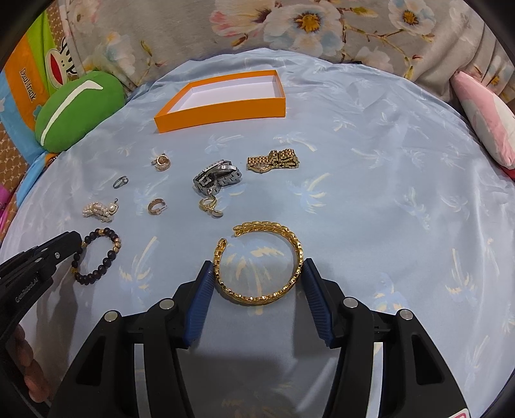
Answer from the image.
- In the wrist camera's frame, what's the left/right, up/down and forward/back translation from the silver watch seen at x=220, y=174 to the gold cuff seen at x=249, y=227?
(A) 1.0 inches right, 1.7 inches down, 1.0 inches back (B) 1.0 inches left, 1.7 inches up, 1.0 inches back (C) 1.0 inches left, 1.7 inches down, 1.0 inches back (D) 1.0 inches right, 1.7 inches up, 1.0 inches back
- A
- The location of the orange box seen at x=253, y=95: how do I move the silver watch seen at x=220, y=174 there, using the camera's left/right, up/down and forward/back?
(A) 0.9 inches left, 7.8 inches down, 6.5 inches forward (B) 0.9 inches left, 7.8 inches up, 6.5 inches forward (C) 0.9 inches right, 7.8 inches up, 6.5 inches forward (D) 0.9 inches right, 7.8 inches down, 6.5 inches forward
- C
